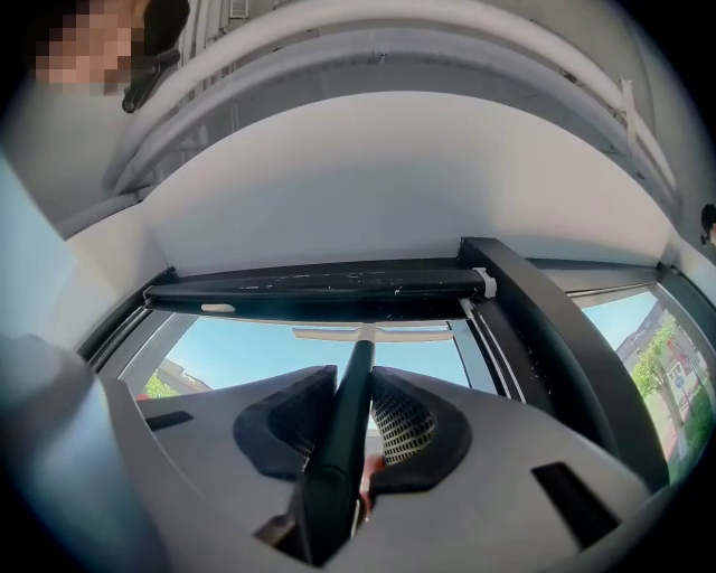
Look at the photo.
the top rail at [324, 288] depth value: 22 cm
